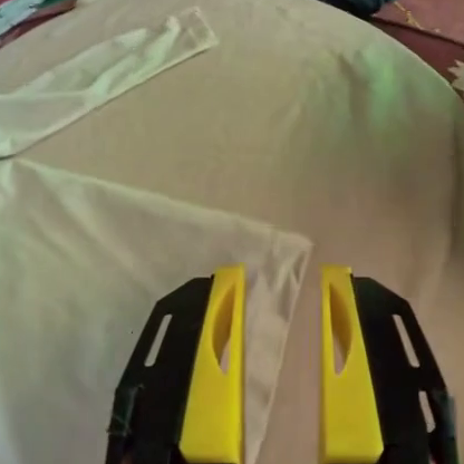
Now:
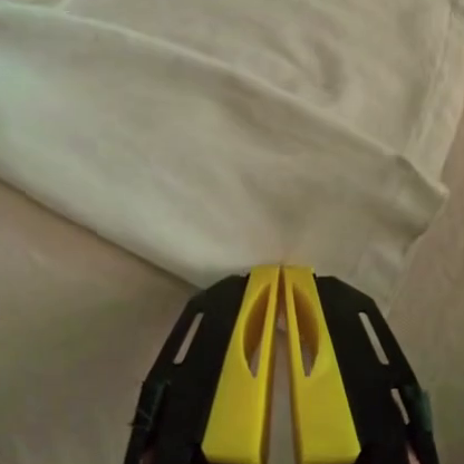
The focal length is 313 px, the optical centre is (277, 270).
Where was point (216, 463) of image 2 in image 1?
on the gripper
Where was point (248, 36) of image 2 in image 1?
[86, 412]
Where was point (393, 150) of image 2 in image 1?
out of view
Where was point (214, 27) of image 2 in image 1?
[61, 402]
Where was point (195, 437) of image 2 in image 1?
on the gripper
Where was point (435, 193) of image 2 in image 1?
out of view
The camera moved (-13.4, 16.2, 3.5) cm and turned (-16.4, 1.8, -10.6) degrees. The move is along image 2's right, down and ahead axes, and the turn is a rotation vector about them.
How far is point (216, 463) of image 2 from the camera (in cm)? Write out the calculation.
Match in image 1: it moves with the camera, so can't triangulate
Depth by eye ~ 5.8 cm
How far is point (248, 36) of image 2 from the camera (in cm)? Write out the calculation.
Match in image 1: (86, 412)
Lens distortion: too large to triangulate
Depth by eye ~ 16.2 cm
